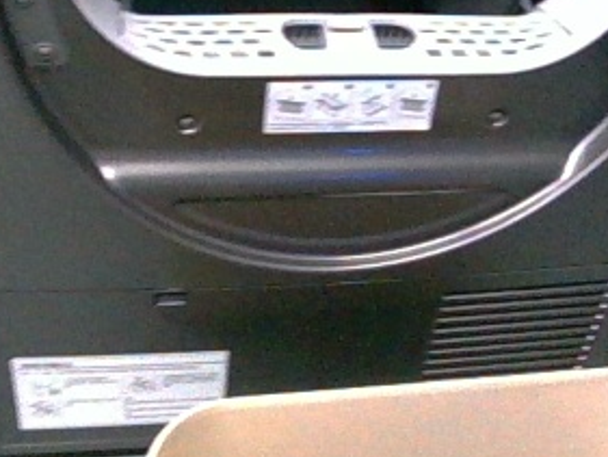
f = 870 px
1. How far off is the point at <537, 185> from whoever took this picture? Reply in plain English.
Around 629 mm.
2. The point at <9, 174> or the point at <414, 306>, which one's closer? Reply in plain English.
Closer: the point at <9, 174>
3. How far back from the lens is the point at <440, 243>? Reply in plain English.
Its depth is about 637 mm.
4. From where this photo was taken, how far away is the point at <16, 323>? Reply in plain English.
594 mm.
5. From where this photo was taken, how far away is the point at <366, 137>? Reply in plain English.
The point at <366, 137> sits about 589 mm away.
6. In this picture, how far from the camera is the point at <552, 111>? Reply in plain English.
606 mm.
